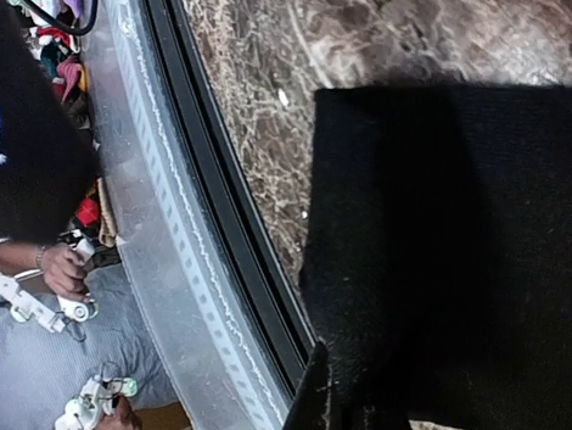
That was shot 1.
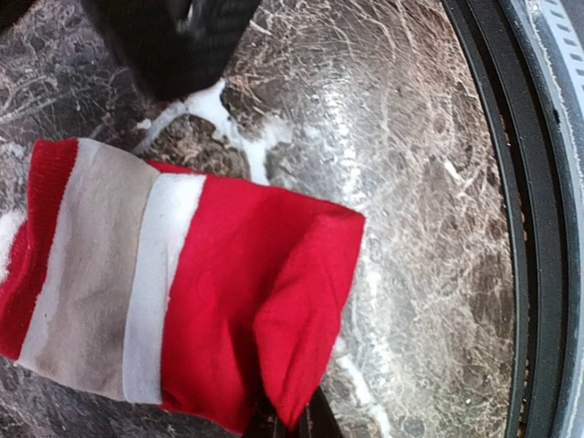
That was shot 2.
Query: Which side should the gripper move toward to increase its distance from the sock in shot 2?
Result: right
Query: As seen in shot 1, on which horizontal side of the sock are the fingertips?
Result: left
